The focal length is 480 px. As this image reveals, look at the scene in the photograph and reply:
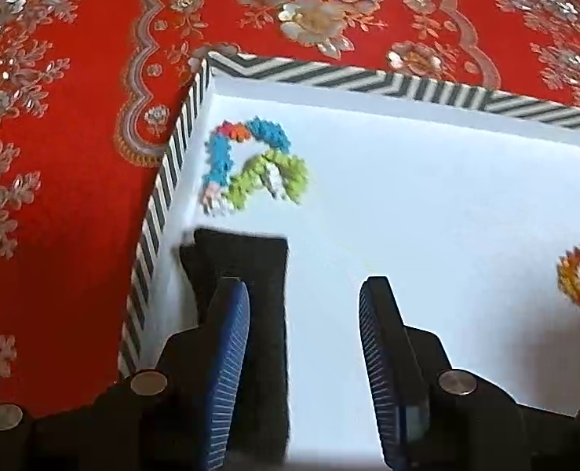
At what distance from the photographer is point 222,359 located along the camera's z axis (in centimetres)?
9.6

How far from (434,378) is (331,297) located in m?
0.16

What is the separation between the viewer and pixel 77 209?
26.1 centimetres

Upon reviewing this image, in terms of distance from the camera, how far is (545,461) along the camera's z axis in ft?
0.21

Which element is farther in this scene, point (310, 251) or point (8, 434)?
point (310, 251)

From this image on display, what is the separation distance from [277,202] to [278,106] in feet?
0.23

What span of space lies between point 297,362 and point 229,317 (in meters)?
0.13

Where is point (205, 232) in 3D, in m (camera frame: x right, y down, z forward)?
(-0.041, -0.001, 0.230)

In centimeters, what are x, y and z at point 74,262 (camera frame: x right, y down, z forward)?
(-11.8, 1.8, 24.6)

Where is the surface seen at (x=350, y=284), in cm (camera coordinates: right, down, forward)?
(3.1, 2.6, 25.1)

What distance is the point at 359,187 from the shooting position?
0.914 ft

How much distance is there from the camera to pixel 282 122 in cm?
29.6

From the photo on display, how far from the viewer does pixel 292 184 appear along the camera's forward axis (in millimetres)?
273

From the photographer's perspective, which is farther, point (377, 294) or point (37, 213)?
point (37, 213)

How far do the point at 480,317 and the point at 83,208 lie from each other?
0.23m

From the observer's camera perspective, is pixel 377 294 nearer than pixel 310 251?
Yes

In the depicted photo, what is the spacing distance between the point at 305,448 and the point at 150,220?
12.9cm

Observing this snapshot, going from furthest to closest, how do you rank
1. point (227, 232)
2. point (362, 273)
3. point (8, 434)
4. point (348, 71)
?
point (348, 71), point (362, 273), point (227, 232), point (8, 434)

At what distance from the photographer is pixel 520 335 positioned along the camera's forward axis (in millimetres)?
242

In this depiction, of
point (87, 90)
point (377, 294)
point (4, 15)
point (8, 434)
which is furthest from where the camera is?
point (4, 15)

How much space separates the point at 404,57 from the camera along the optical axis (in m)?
0.34

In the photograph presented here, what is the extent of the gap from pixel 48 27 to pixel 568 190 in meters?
0.42

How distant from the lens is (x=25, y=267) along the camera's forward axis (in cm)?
24.2
